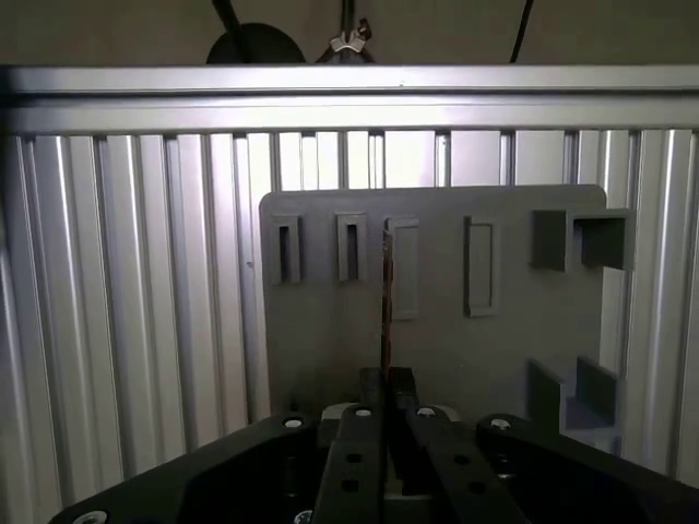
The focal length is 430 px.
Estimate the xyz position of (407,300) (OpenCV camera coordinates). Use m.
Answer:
(0.033, 0.020, 0.250)

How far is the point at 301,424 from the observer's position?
0.112 metres

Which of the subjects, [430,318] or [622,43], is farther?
[622,43]

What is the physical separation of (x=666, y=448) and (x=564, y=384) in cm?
12.4

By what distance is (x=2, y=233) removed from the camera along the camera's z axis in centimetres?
24.9

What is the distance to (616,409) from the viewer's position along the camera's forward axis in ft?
0.775

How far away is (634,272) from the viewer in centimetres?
27.0

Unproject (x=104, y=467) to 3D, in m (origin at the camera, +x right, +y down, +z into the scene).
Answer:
(-0.155, 0.127, 0.269)

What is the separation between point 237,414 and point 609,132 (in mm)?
286

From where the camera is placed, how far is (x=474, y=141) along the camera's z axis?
25.5cm

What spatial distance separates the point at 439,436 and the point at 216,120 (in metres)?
0.212

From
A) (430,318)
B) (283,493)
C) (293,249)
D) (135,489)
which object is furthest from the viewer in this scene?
(430,318)

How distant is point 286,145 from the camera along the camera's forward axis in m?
0.251

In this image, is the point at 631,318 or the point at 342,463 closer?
the point at 342,463

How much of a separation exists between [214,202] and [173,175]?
0.029m

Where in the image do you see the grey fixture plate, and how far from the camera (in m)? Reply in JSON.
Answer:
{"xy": [329, 340], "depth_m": 0.258}

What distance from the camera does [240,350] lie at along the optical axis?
0.264m

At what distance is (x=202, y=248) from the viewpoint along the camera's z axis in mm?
256
